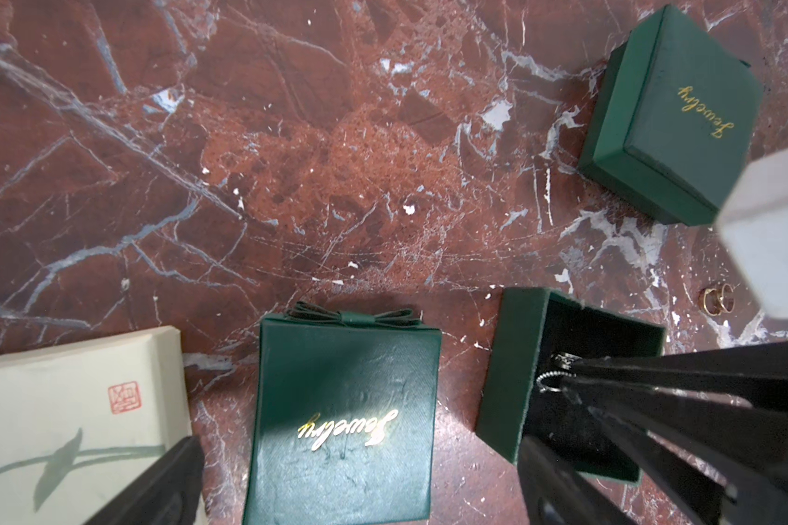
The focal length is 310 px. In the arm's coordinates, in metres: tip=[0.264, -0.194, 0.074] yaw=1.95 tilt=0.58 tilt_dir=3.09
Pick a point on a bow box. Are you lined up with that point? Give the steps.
Bow box: pixel (339, 425)
Where the gripper would land: (336, 406)
Gap right in the image ≈ 0.002 m
Gap up in the image ≈ -0.008 m
Image right, in the arm's axes = (cos(yaw), sin(yaw)) = (cos(1.95), sin(1.95)) = (-0.370, 0.929)
Image up, in the arm's axes = (-sin(yaw), cos(yaw)) = (-0.929, -0.370)
Move = gap right * image right + gap up * image up = 0.002 * (-0.370, 0.929) + (-0.008) * (-0.929, -0.370) = (0.007, 0.005) m
New position = tip + move = (0.264, -0.194) + (0.007, 0.005) = (0.271, -0.189) m
Length of the move = sqrt(0.007^2 + 0.005^2) = 0.009 m
Lined up (within 0.02 m)? 0.009 < 0.02, so yes
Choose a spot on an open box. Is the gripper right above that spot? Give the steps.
Open box: pixel (510, 367)
Where the gripper would land: (336, 406)
Gap right in the image ≈ 0.093 m
Gap up in the image ≈ 0.010 m
Image right, in the arm's axes = (cos(yaw), sin(yaw)) = (cos(1.95), sin(1.95)) = (-0.370, 0.929)
Image up, in the arm's axes = (-sin(yaw), cos(yaw)) = (-0.929, -0.370)
Move = gap right * image right + gap up * image up = 0.093 * (-0.370, 0.929) + 0.010 * (-0.929, -0.370) = (-0.044, 0.083) m
New position = tip + move = (0.264, -0.194) + (-0.044, 0.083) = (0.220, -0.111) m
Length of the move = sqrt((-0.044)^2 + 0.083^2) = 0.094 m
Lined up (within 0.02 m)? 0.094 >= 0.02, so no
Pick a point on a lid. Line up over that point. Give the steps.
Lid: pixel (672, 111)
Where the gripper would land: (336, 406)
Gap right in the image ≈ 0.180 m
Gap up in the image ≈ 0.137 m
Image right, in the arm's axes = (cos(yaw), sin(yaw)) = (cos(1.95), sin(1.95)) = (-0.370, 0.929)
Image up, in the arm's axes = (-sin(yaw), cos(yaw)) = (-0.929, -0.370)
Move = gap right * image right + gap up * image up = 0.180 * (-0.370, 0.929) + 0.137 * (-0.929, -0.370) = (-0.194, 0.117) m
New position = tip + move = (0.264, -0.194) + (-0.194, 0.117) = (0.070, -0.077) m
Length of the move = sqrt((-0.194)^2 + 0.117^2) = 0.227 m
Already lined up (within 0.02 m)? 0.227 >= 0.02, so no
